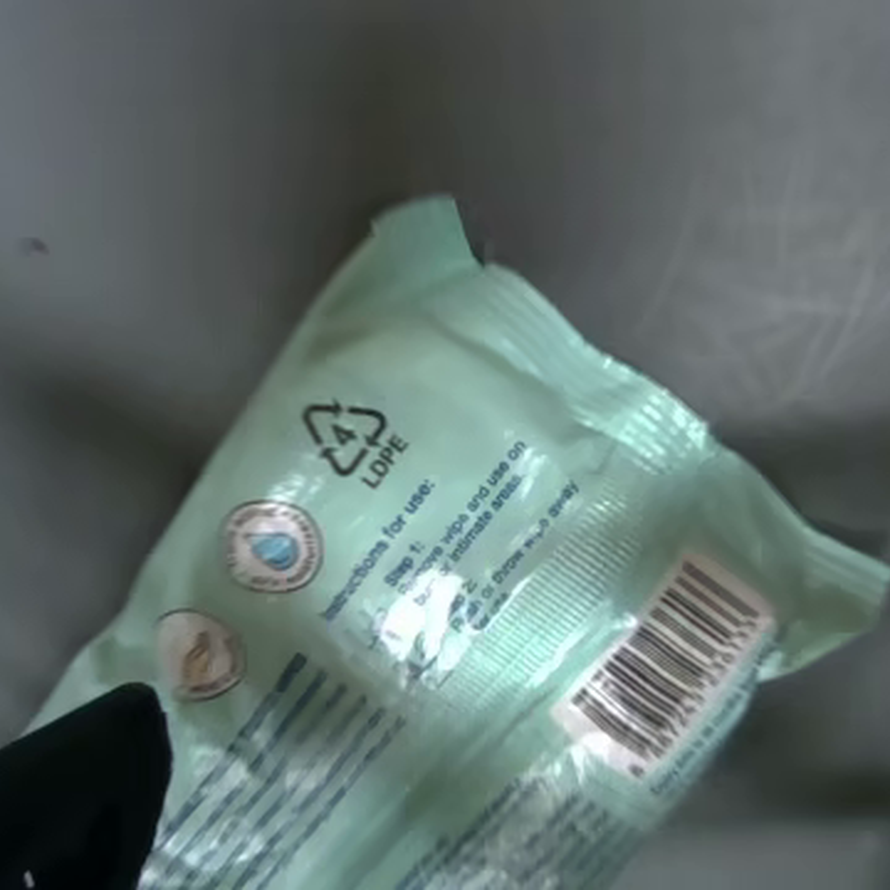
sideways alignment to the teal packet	left 1.0 centimetres
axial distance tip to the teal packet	1.6 centimetres
